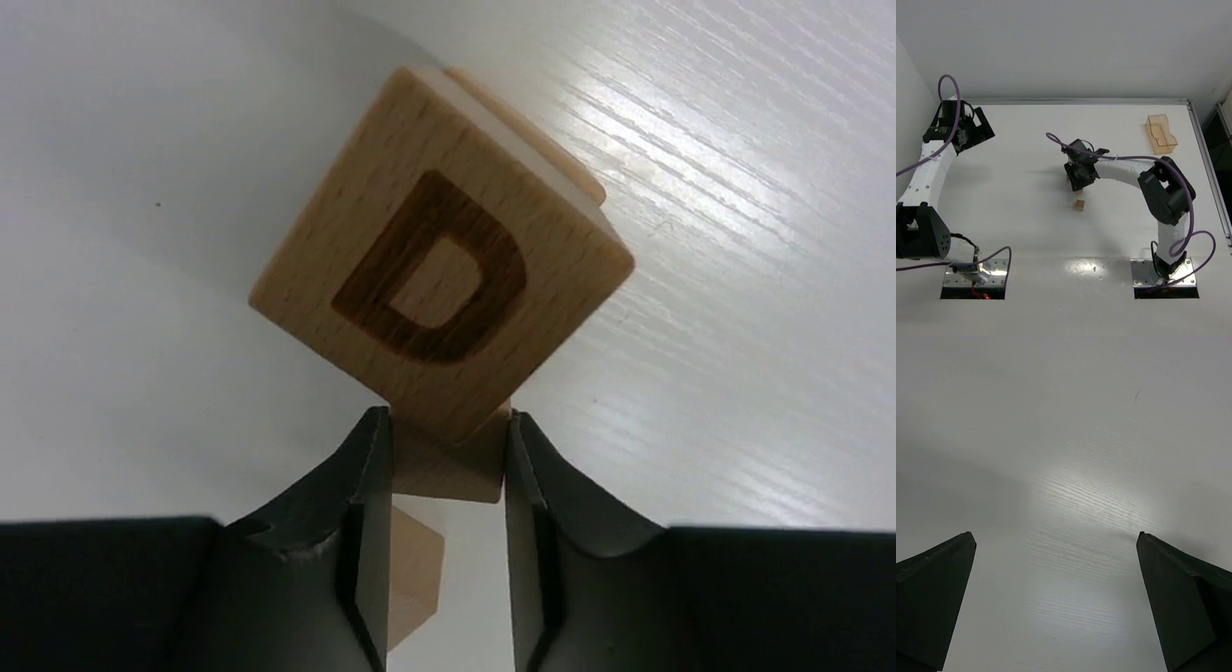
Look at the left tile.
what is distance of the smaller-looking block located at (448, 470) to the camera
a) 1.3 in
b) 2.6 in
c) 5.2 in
c
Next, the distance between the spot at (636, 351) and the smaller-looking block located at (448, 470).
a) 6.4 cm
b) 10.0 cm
a
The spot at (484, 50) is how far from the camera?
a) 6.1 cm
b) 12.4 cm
b
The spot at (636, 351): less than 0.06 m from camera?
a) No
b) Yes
a
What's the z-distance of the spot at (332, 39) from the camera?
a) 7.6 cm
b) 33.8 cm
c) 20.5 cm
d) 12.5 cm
d
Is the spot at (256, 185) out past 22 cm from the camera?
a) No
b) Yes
a
